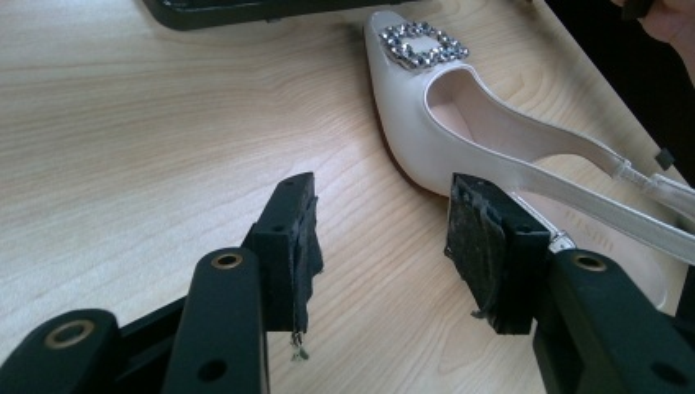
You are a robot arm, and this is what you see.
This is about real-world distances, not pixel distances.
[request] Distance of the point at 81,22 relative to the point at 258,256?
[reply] 172 millimeters
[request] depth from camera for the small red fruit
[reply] There isn't a small red fruit in this view.
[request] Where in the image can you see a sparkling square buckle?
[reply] 417,43
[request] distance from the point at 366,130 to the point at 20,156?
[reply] 167 millimeters
